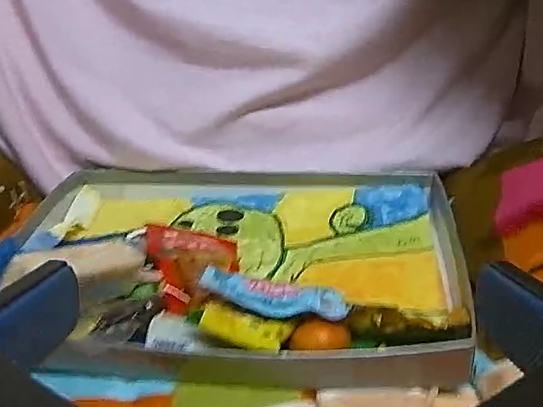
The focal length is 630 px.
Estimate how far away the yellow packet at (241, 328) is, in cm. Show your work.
Physical span ≈ 5.2 cm
Edge pixels: (201, 317), (285, 341)
Span in the image = sqrt((285 - 201)^2 + (341 - 317)^2) = 87 px
Depth = focal length * physical span / span in the image = 630 * 5.2 / 87 = 37.7 cm
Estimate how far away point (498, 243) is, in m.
0.43
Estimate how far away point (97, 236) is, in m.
0.55
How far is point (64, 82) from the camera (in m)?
0.59
